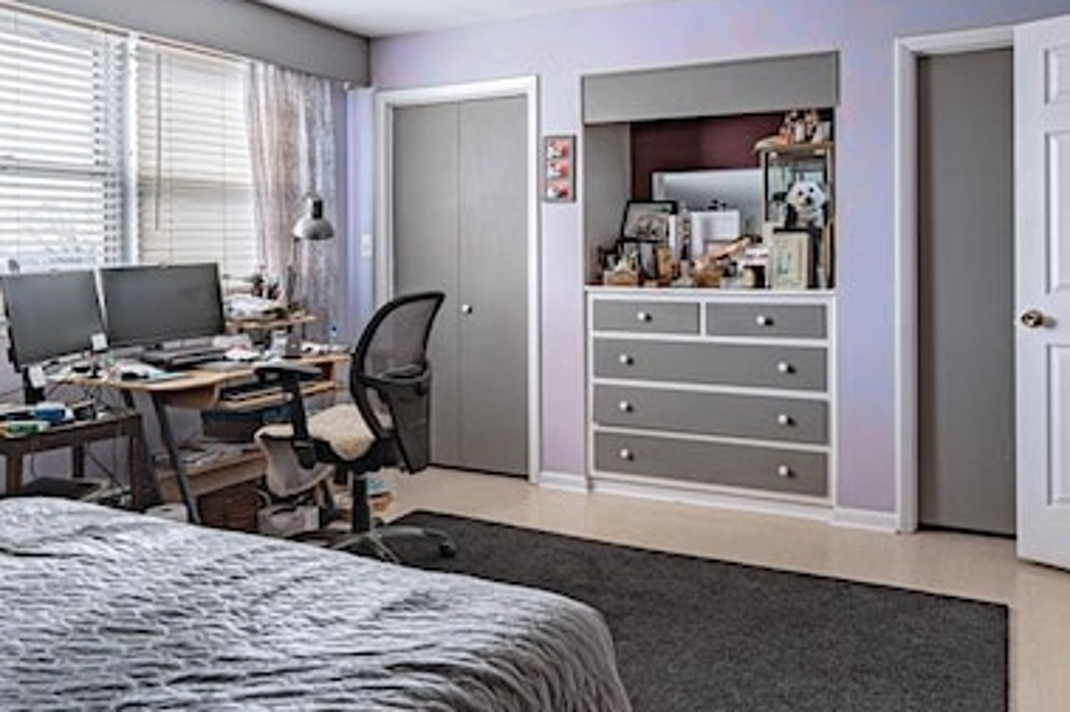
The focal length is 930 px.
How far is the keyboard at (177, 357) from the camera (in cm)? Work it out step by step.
Endpoints: (139, 359), (225, 353)
True size ≈ 33.7 cm
Apparent size = √((225 - 139)² + (359 - 353)²) = 86 px
Distance = focal length · true size / apparent size = 930 · 33.7 / 86 = 364.4 cm
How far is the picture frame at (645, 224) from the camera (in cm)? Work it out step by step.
Endpoints: (623, 213), (677, 213)
True size ≈ 27.5 cm
Apparent size = 677 - 623 = 54 px
Distance = focal length · true size / apparent size = 930 · 27.5 / 54 = 473.6 cm
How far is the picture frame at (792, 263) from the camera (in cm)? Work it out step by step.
Endpoints: (789, 230), (789, 290)
True size ≈ 26.9 cm
Apparent size = 290 - 230 = 60 px
Distance = focal length · true size / apparent size = 930 · 26.9 / 60 = 416.9 cm
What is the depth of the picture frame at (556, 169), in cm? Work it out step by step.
Endpoints: (558, 134), (558, 204)
True size ≈ 35.1 cm
Apparent size = 204 - 134 = 70 px
Distance = focal length · true size / apparent size = 930 · 35.1 / 70 = 466.3 cm
